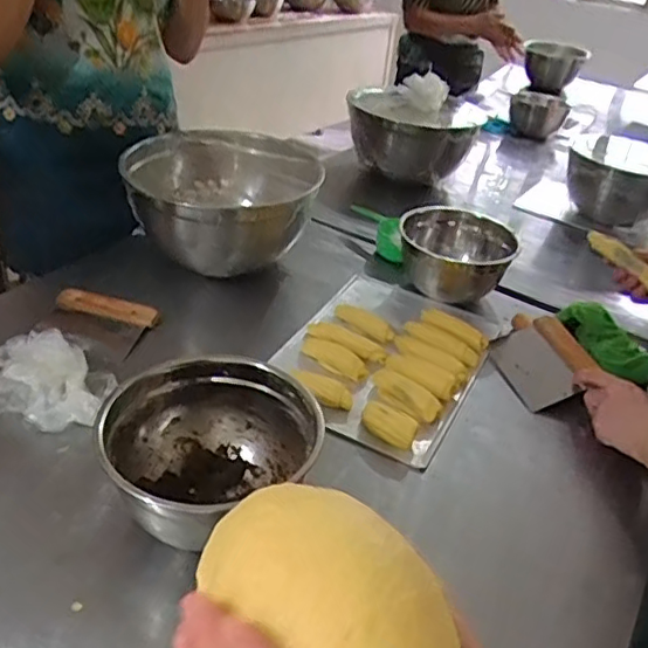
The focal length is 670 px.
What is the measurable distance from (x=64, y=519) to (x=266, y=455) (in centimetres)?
21.4

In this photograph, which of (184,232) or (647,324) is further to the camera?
(647,324)

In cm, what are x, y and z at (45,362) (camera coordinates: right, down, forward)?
(-32.5, 4.4, 77.6)

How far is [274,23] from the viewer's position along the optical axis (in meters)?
2.598

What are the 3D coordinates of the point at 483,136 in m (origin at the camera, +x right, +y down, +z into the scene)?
(0.456, -0.537, 1.903)

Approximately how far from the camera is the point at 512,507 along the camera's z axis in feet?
2.414

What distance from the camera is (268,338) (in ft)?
3.525

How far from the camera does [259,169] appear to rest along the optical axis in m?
1.082

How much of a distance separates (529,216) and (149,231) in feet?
2.690

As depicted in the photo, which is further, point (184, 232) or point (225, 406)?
point (184, 232)

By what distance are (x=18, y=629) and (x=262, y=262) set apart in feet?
2.014

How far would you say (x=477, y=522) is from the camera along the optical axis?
0.714 metres

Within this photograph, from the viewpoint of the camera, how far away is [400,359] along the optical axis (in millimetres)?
910

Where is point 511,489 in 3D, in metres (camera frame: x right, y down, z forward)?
(0.214, 0.189, 0.758)

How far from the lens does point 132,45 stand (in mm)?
1068

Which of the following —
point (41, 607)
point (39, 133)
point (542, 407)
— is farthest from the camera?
point (39, 133)

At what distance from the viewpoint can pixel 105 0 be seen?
998 mm

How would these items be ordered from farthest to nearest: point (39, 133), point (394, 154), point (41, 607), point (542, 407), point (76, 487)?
1. point (394, 154)
2. point (39, 133)
3. point (542, 407)
4. point (76, 487)
5. point (41, 607)

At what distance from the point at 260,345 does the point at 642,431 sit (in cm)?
58.0

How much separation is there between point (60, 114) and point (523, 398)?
82.1 centimetres

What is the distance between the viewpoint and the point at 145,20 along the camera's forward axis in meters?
1.069

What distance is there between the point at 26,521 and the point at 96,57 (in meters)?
0.722

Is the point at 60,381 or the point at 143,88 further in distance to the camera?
the point at 143,88
